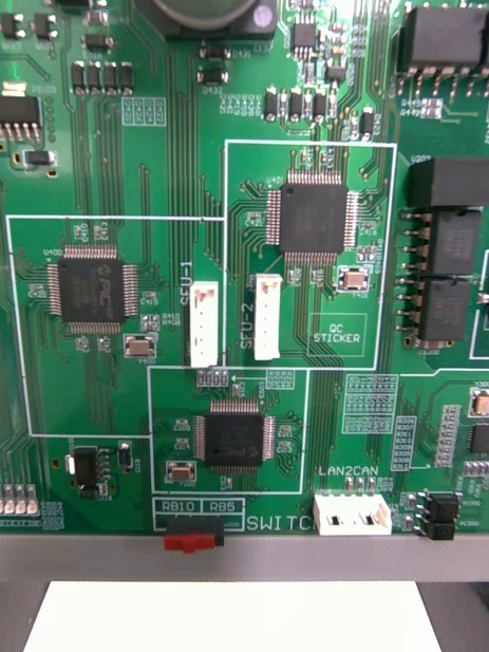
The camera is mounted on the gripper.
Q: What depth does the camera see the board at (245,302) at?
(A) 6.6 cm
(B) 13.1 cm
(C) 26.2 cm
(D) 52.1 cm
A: A
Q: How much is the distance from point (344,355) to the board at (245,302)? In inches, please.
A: 0.7 in
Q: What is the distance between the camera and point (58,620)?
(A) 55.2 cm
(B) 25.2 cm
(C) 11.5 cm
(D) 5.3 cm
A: B
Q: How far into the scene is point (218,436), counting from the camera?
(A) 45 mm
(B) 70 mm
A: B
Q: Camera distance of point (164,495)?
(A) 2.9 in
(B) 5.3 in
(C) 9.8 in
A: A
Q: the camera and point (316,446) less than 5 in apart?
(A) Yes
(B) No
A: A
